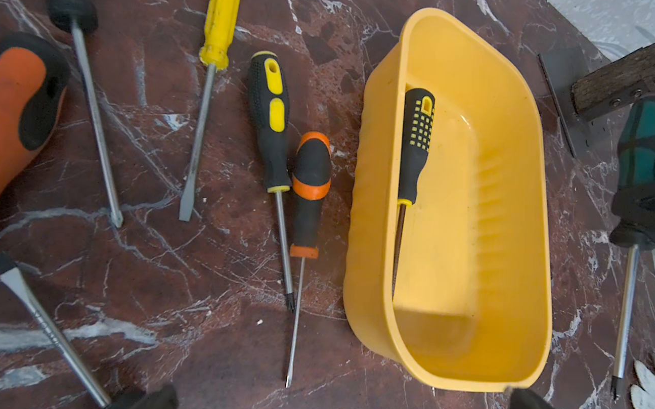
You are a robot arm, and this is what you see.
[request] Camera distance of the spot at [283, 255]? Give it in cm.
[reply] 21.8 cm, roughly.
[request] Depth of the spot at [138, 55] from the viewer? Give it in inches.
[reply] I'd estimate 8.1 in.
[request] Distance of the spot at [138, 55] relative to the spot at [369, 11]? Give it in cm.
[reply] About 20.0 cm, straight-line.
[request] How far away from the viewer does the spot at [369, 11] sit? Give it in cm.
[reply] 31.1 cm.
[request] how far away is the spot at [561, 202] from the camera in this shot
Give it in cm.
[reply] Close to 42.6 cm.
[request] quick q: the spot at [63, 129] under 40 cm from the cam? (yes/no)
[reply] yes
